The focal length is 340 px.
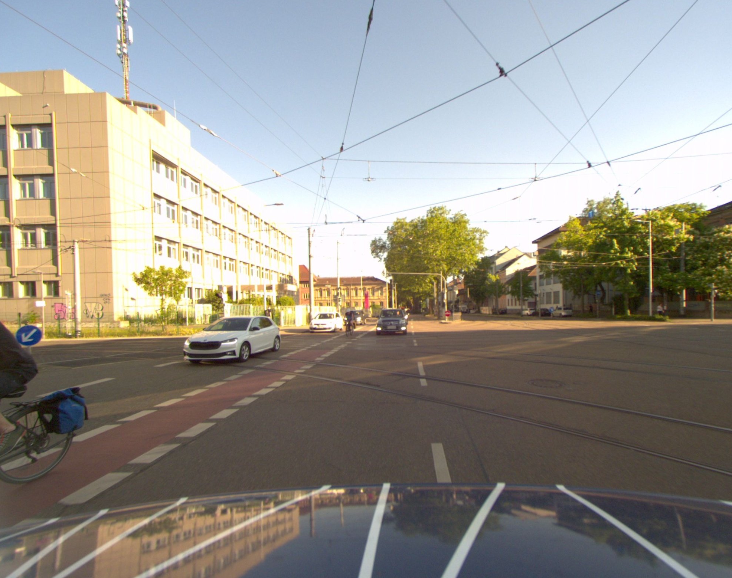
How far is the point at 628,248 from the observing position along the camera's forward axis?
3368 cm

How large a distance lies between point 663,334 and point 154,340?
90.5ft

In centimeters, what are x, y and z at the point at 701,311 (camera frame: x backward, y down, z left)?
(-3289, 230, -3505)

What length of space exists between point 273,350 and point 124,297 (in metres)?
29.1

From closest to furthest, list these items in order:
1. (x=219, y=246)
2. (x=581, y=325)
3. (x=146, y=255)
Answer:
(x=581, y=325) → (x=146, y=255) → (x=219, y=246)

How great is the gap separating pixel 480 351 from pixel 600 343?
5.75m

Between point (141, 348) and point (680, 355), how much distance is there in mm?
21462

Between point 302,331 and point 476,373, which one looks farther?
point 302,331

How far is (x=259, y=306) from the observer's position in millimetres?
33590

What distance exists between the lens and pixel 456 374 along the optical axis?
308 inches

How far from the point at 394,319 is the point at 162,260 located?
104 ft

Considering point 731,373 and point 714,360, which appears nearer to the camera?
point 731,373

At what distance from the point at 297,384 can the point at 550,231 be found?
218ft

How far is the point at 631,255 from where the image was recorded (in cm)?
3429

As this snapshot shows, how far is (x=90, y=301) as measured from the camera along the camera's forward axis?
109 feet

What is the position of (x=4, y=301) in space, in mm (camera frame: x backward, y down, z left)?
(-34173, 1335, 33924)

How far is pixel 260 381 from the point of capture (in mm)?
8165

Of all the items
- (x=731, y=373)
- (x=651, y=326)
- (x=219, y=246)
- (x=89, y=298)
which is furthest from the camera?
(x=219, y=246)

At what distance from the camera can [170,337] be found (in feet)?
75.0

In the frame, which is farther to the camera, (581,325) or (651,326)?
(581,325)

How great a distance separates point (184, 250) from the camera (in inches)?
1721

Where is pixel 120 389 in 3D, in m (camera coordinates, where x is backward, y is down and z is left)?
(-7.96, 2.32, 5.58)

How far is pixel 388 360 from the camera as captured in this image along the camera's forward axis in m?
10.1
